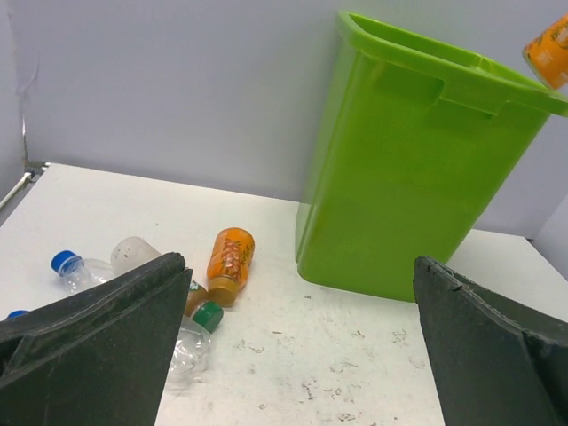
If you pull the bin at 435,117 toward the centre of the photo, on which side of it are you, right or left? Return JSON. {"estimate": "left"}
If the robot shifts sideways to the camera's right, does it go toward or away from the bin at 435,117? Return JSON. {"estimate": "toward"}
